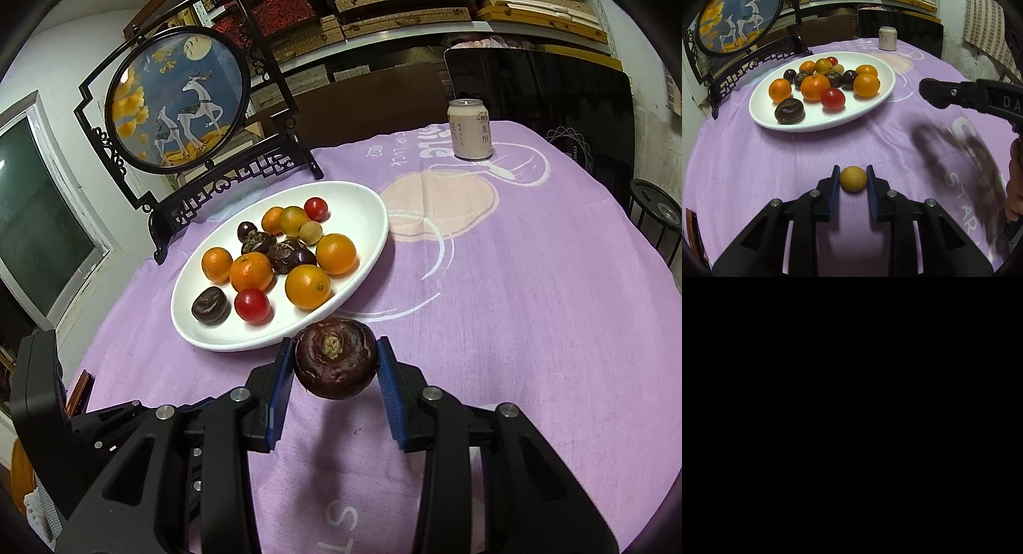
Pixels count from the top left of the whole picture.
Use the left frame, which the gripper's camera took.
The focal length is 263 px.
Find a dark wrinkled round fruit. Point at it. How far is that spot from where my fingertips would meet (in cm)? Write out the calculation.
Where the fingertips would meet: at (339, 350), depth ≈ 12.9 cm
Dark wrinkled round fruit: at (336, 364), depth ≈ 10.6 cm
Forward = object depth - fingertip depth = 10.6 - 12.9 = -2.3 cm
Right of the fingertips ≈ -0.2 cm
Down from the fingertips ≈ 0.0 cm
Distance = sqrt(forward^2 + right^2 + down^2) = sqrt((-2.3)^2 + (-0.2)^2 + 0.0^2) = 2.3 cm
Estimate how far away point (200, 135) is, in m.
0.397
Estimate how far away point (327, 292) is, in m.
0.200
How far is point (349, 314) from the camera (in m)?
0.211
